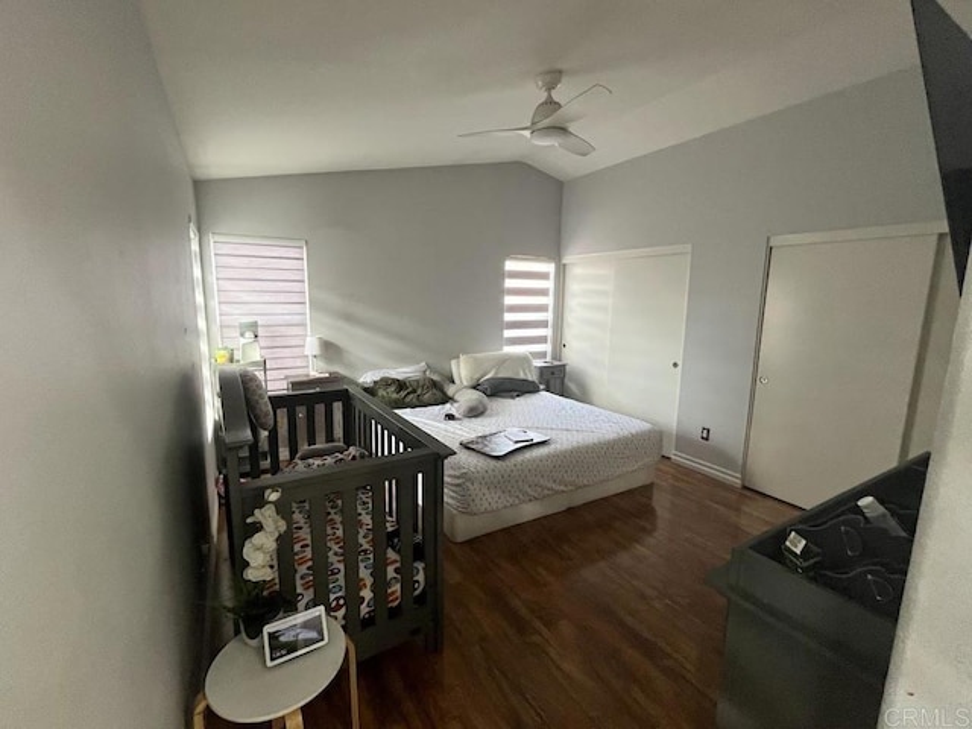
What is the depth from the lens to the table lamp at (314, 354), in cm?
410.5
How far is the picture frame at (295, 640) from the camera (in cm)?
127.7
